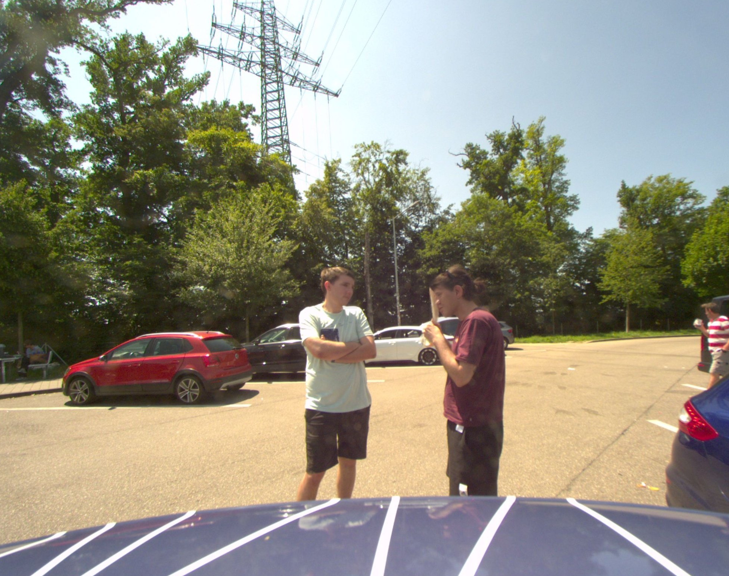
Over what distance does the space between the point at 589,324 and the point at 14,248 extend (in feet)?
133

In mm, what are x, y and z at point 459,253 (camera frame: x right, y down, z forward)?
(7933, -2753, 27576)

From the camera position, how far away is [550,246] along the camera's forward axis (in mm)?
23657

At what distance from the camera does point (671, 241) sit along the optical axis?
109ft

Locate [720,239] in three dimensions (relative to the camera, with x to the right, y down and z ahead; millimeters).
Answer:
(25678, -3563, 22547)

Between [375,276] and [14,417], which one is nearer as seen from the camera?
[14,417]

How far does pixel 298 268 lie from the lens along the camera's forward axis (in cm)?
2434

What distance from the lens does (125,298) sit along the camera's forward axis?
801 inches

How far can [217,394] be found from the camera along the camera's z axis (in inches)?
276

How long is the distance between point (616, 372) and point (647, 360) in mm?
3603

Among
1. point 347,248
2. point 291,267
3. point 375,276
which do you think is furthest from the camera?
point 347,248

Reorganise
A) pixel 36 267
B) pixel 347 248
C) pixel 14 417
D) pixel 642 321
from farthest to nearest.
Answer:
pixel 642 321, pixel 347 248, pixel 36 267, pixel 14 417

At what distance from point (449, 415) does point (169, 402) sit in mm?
8332

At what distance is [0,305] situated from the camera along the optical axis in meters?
12.9

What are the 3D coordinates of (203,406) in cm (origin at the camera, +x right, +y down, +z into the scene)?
(-345, 260, 756)

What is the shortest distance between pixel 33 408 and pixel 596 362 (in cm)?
1608

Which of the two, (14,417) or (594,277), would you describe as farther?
(594,277)

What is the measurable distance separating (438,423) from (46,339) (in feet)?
78.1

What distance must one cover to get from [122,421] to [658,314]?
44.0m

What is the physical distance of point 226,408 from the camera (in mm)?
7163

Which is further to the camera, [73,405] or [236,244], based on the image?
[236,244]

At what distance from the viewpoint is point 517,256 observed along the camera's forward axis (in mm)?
29494

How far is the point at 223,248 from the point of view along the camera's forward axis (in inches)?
694
